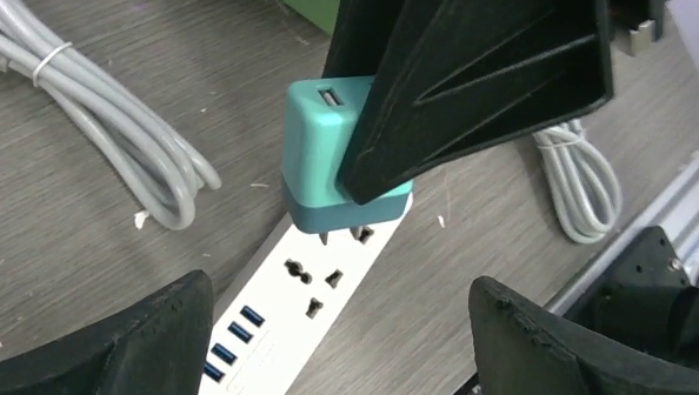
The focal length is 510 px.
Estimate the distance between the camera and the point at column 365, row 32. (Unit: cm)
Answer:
16cm or so.
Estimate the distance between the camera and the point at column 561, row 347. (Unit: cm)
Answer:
9cm or so.
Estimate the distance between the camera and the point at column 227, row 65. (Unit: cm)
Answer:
29cm or so.
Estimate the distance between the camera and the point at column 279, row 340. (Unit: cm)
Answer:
25cm or so.
